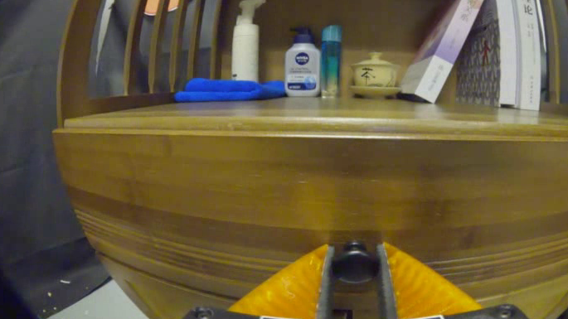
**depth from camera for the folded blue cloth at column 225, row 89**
13.9in

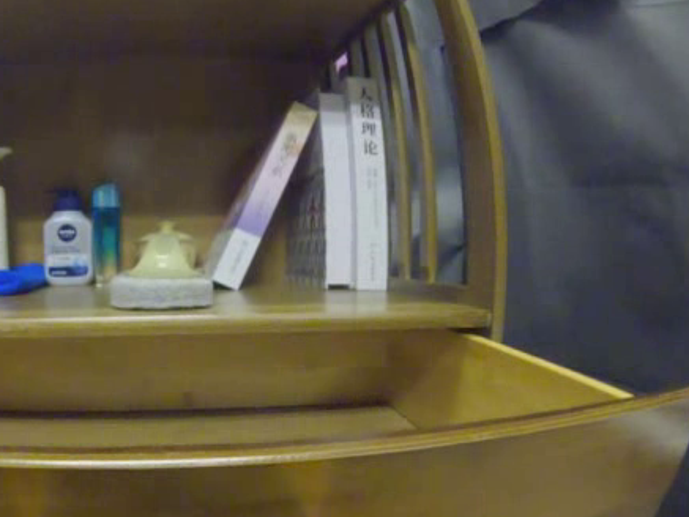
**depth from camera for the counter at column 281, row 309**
14.1in

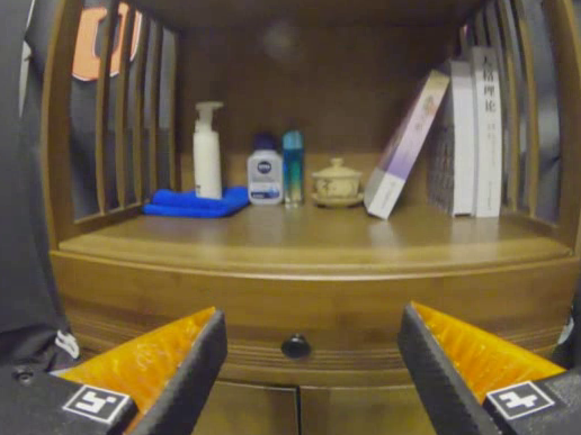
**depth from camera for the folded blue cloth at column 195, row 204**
20.5in

